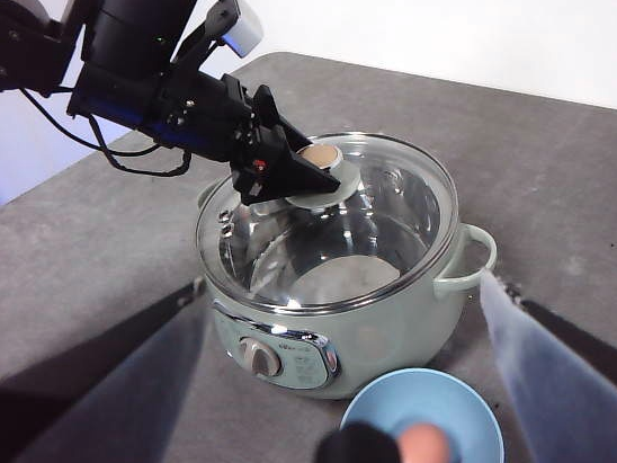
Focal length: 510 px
Q: Does nudging the brown egg at pixel 422,443 on its right side, as the camera sees it, move it closer or farther, relative to the lid?
A: Closer
Q: If this photo were flipped upside down, would the brown egg at pixel 422,443 appear below the lid?
A: No
Q: If you number the objects in this photo along a horizontal line so that the lid gets a larger number than the brown egg at pixel 422,443, do you start counting from the right or left?
A: Right
Q: Which way should the camera pan to bring the blue bowl at pixel 404,398 to the middle of the frame: right or left?
A: Right
Q: Cropping in from just one edge, from which edge, bottom or top, would the lid survive longer than the brown egg at pixel 422,443?
A: Bottom
